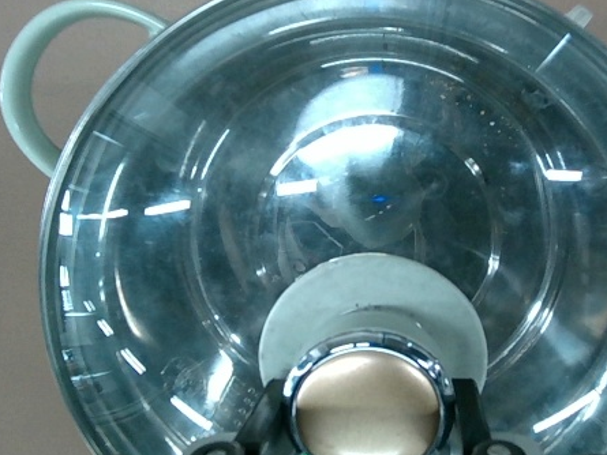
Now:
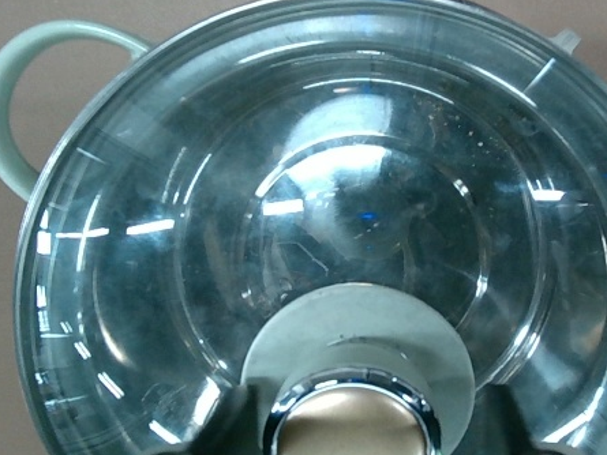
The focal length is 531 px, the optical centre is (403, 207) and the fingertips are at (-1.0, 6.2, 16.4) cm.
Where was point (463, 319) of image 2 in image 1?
[476, 295]
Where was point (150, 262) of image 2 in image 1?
[168, 241]
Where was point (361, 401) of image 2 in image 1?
[377, 364]
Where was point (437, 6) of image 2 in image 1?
out of view
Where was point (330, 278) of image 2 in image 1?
[345, 252]
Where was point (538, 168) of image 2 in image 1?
[549, 144]
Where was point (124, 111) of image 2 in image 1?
[139, 92]
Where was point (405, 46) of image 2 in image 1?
[418, 22]
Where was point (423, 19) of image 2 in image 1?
out of view
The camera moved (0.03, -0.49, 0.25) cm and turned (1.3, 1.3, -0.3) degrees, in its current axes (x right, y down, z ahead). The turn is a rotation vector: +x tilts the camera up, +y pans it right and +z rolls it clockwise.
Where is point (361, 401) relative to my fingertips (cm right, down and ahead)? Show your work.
Match in image 1: (377, 364)
Lens distortion: small
Corrected for the turn = (377, 364) rotated by (-1.3, -1.3, 0.3) degrees = (364, 377)
Parallax in y = 377 − 401 = -24 px
Pixels from centre = 377 − 207 = 170 px
Depth = (focal length × move down − pixels from centre × move ahead) ÷ parallax = (531 × (-0.49) − 170 × 0.25) ÷ (-24) = (-260.19 − 42.5) ÷ (-24) = -302.69 ÷ (-24) = 12.6 cm
Right of the camera = (x − centre x) × depth ÷ focal length = (361 − 403) × 12.6 ÷ 531 = -1.0 cm
Down from the camera = (y − centre y) × depth ÷ focal length = (401 − 207) × 12.6 ÷ 531 = 4.6 cm
Offset = (right, down, depth) − fingertips = (-1.0, 4.6, 12.6) − (-1.0, 6.2, 16.4) = (0.0, -1.6, -3.8) cm
Between the fingers? no
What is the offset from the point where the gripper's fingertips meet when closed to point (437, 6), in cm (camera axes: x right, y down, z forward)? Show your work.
Match in image 1: out of view, so can't triangulate
Depth ≈ 16.7 cm
Right of the camera = (x − centre x) × depth ÷ focal length = (437 − 403) × 16.7 ÷ 531 = 1.1 cm
Down from the camera = (y − centre y) × depth ÷ focal length = (6 − 207) × 16.7 ÷ 531 = -6.3 cm
Offset = (right, down, depth) − fingertips = (1.1, -6.3, 16.7) − (-1.0, 6.2, 16.4) = (2.1, -12.5, 0.3) cm
Between the fingers? no
